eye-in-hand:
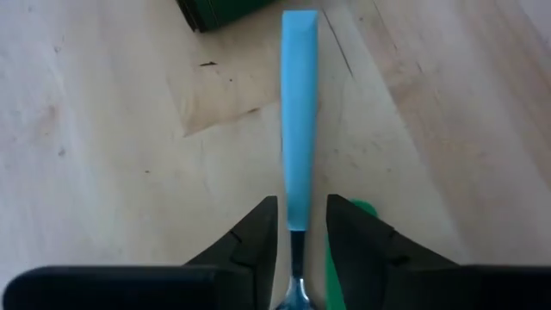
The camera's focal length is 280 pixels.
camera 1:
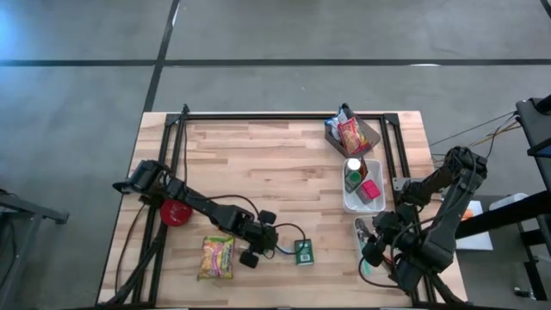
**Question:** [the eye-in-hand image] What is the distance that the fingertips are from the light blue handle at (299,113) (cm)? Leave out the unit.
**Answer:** 3.7

